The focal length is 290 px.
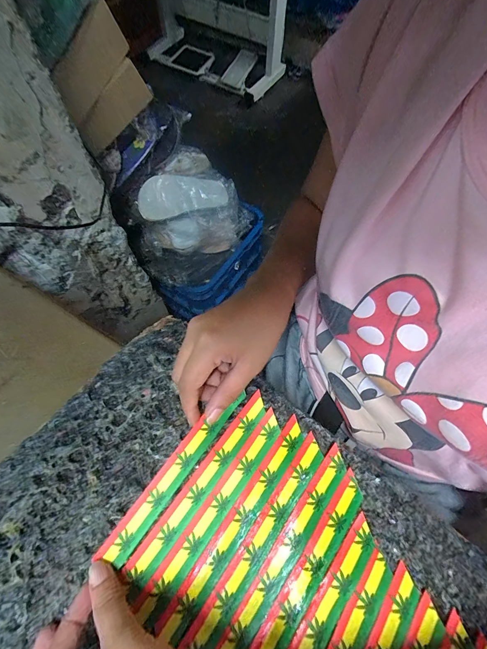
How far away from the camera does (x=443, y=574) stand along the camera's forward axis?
0.212 meters

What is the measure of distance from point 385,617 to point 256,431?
147 mm

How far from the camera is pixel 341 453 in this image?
24.3 centimetres

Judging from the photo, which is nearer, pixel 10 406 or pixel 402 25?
pixel 402 25

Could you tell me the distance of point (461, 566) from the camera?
21.6cm

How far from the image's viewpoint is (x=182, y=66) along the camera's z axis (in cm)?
175.0

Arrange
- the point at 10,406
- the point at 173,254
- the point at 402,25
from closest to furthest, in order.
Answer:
the point at 402,25, the point at 10,406, the point at 173,254

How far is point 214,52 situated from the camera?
1.771 meters

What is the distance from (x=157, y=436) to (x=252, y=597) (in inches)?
5.20

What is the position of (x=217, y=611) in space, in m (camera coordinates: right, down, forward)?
(-0.018, 0.197, 0.201)

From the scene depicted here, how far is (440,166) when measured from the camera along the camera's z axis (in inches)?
6.65

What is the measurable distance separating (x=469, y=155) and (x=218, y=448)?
257 millimetres

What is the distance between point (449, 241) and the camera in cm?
17.3

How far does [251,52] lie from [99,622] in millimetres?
2411

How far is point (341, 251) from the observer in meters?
0.230

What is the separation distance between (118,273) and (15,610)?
52.7 cm

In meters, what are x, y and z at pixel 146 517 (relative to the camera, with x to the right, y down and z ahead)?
(-0.074, 0.146, 0.222)

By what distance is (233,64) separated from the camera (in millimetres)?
1780

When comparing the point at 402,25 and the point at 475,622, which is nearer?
the point at 402,25

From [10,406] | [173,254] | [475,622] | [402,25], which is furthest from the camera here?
[173,254]

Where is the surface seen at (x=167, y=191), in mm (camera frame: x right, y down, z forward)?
(-172, -300, 659)

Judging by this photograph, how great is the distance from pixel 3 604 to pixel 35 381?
0.165 metres

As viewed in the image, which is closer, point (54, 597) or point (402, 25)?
point (402, 25)
